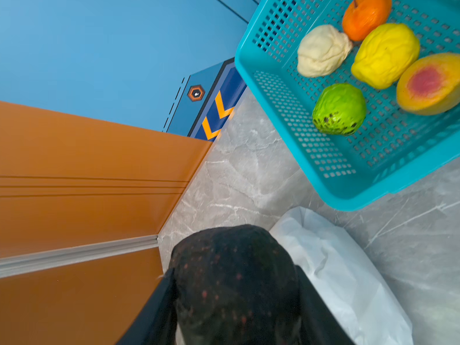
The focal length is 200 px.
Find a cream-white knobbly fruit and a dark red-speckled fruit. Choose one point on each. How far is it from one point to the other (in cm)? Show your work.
Cream-white knobbly fruit: pixel (322, 52), depth ≈ 30.7 cm
Dark red-speckled fruit: pixel (235, 277), depth ≈ 6.7 cm
Difference in the image plane ≈ 24.6 cm
Depth difference = 30.7 − 6.7 = 24.0 cm
Straight-line distance = √(difference in the image plane² + depth difference²) = √(24.6² + 24.0²) = 34.4 cm
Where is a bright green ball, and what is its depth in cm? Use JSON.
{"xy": [338, 108], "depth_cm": 27.5}
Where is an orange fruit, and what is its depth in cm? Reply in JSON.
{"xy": [366, 16], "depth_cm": 28.0}
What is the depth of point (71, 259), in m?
0.76
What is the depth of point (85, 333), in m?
0.67
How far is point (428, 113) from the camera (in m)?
0.23
